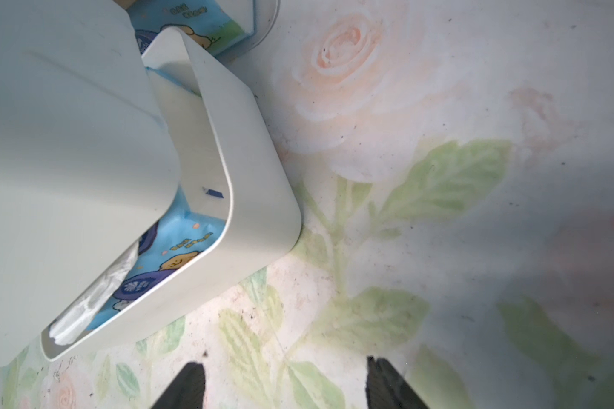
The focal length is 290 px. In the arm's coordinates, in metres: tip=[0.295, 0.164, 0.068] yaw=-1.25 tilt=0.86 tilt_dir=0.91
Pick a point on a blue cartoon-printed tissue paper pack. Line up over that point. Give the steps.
Blue cartoon-printed tissue paper pack: at (175, 248)
Spot straight below the gripper: (343, 340)
Error right in the image ≈ -0.059 m
Error up in the image ≈ 0.040 m
Image right, in the arm's axes = (cos(yaw), sin(yaw)) = (cos(-1.25), sin(-1.25)) = (0.315, -0.949)
Image up, in the arm's axes = (-sin(yaw), cos(yaw)) = (0.949, 0.315)
Move = error right × image right + error up × image up = -0.059 × (0.315, -0.949) + 0.040 × (0.949, 0.315) = (0.019, 0.069) m
Target = tip + move = (0.295, 0.164) + (0.019, 0.069) = (0.314, 0.233) m
Length of the move = √(0.019² + 0.069²) = 0.072 m
Lined up already (within 0.02 m)? 0.072 ≥ 0.02, so no
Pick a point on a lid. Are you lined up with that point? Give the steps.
Lid: at (42, 142)
Spot straight below the gripper: (343, 340)
Error right in the image ≈ -0.031 m
Error up in the image ≈ 0.059 m
Image right, in the arm's axes = (cos(yaw), sin(yaw)) = (cos(-1.25), sin(-1.25)) = (0.315, -0.949)
Image up, in the arm's axes = (-sin(yaw), cos(yaw)) = (0.949, 0.315)
Move = error right × image right + error up × image up = -0.031 × (0.315, -0.949) + 0.059 × (0.949, 0.315) = (0.046, 0.048) m
Target = tip + move = (0.295, 0.164) + (0.046, 0.048) = (0.341, 0.212) m
Length of the move = √(0.046² + 0.048²) = 0.066 m
Lined up (within 0.02 m)? 0.066 ≥ 0.02, so no
